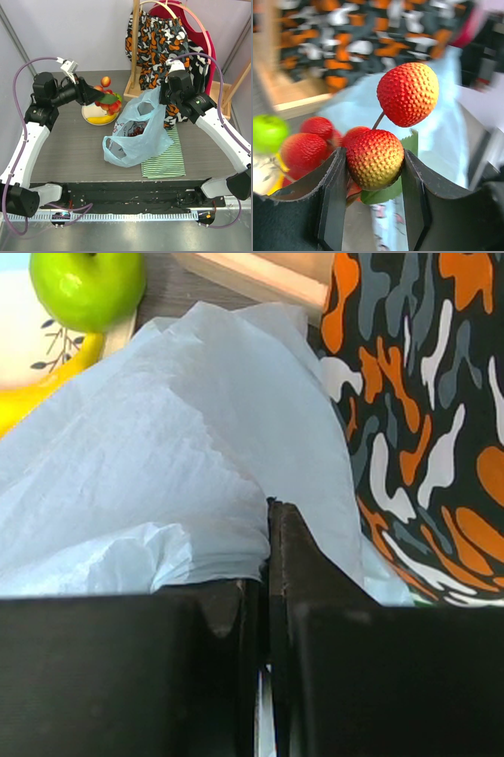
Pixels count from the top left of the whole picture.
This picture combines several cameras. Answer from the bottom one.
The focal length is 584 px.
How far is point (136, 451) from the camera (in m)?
0.135
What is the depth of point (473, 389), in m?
0.187
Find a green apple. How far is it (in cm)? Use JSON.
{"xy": [86, 269], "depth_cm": 38.5}
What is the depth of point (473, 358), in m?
0.189
